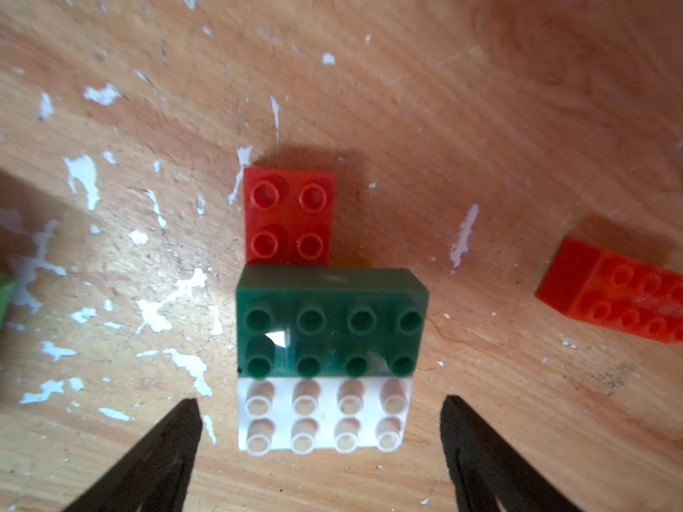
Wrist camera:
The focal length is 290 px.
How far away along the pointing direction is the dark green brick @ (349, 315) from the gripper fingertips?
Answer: 1.1 cm
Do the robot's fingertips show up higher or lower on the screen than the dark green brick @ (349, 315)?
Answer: lower
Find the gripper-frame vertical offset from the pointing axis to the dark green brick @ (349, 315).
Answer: up: 3.0 cm
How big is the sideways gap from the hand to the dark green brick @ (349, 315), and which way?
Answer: right: 0.8 cm
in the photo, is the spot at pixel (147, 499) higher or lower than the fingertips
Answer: lower
